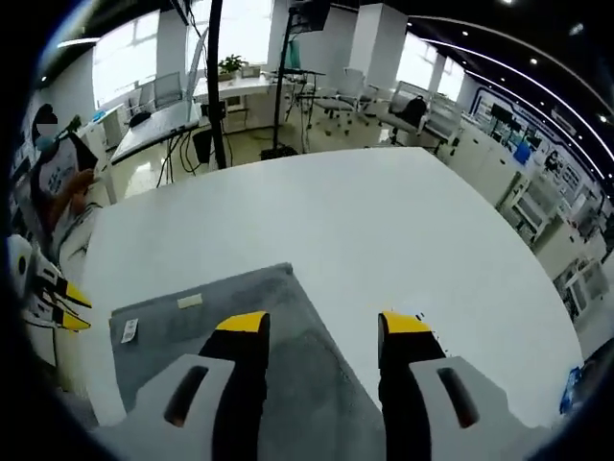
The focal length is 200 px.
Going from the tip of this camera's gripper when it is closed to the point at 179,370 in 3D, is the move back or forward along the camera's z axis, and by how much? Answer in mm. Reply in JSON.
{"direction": "back", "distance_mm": 83}

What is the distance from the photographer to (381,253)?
347mm

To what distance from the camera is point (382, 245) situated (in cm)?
35.9

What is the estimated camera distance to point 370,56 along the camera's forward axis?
2.738 m

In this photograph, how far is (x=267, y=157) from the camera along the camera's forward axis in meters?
1.781

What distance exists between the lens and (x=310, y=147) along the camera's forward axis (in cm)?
214.5

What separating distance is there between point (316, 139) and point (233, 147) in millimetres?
983

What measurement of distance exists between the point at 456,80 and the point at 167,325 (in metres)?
7.371

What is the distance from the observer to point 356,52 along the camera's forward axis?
2.930 m

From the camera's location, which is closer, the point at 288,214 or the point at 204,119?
the point at 288,214

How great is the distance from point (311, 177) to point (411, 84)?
251.8 cm

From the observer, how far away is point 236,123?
2.530 m

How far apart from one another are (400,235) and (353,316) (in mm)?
198

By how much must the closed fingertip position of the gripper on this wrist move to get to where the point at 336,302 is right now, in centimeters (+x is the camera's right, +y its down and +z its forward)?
(1.5, 5.6, 14.8)

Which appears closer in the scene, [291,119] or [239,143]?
[239,143]

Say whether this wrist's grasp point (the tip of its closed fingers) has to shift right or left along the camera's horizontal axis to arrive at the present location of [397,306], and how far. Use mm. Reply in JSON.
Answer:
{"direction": "right", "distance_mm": 111}

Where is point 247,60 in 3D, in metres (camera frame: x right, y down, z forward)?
(-1.370, -3.224, 2.837)

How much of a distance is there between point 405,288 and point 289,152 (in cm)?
177.7

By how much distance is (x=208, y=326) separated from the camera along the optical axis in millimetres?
221

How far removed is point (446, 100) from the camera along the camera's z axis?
174.8 centimetres

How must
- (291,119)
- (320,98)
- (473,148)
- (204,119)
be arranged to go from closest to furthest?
(204,119)
(473,148)
(320,98)
(291,119)

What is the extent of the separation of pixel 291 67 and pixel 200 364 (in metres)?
1.715

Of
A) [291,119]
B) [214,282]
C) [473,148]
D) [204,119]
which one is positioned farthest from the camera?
[291,119]

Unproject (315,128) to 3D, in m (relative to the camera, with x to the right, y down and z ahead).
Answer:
(-0.037, -1.335, 2.605)

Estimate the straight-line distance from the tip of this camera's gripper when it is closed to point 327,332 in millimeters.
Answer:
145

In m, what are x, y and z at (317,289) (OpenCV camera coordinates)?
(-0.001, 0.095, 0.286)
